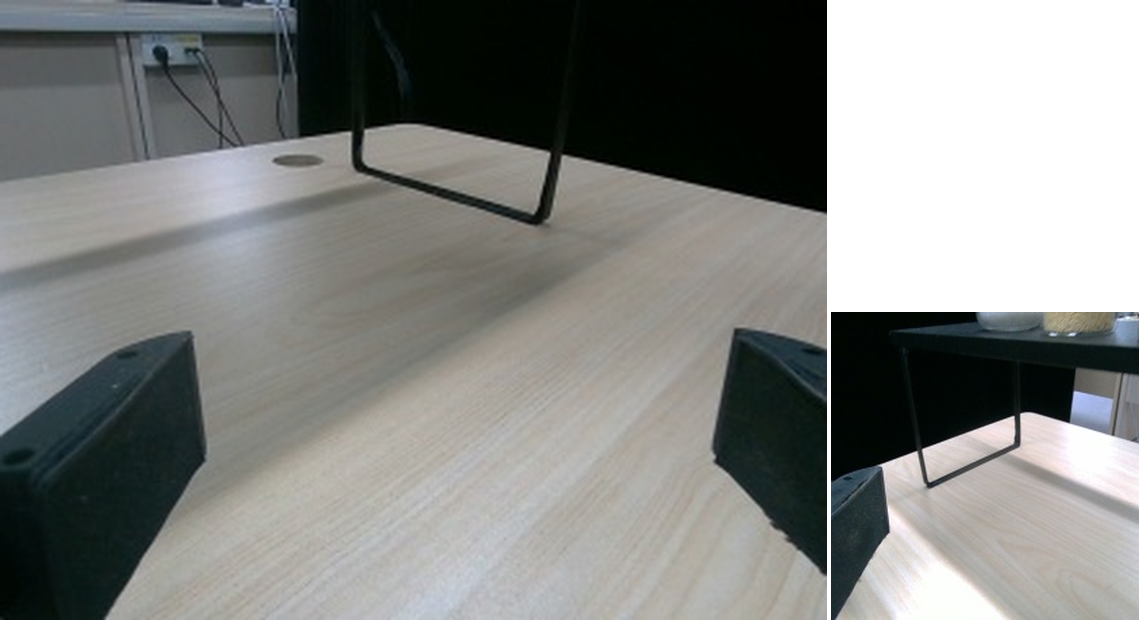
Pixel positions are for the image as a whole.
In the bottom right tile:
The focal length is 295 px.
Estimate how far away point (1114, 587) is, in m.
0.28
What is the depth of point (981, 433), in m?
0.62
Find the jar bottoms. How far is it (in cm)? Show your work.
Pixel: (1081, 314)
Edge pixels: (1043, 316), (1114, 316)
Apparent span = 1114 − 1043 = 71 px
Actual span ≈ 5.1 cm
Depth = focal length × actual span / apparent span = 295 × 5.1 / 71 = 21.2 cm
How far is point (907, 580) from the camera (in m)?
0.29
